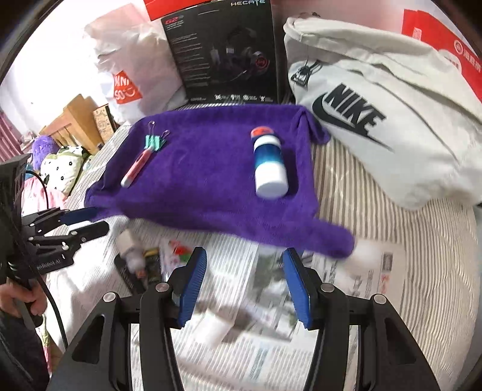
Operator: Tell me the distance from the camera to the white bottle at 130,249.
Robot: 185 millimetres
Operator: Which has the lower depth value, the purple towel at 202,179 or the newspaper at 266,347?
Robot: The newspaper
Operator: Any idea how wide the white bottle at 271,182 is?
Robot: 32 millimetres
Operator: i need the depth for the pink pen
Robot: 256 millimetres
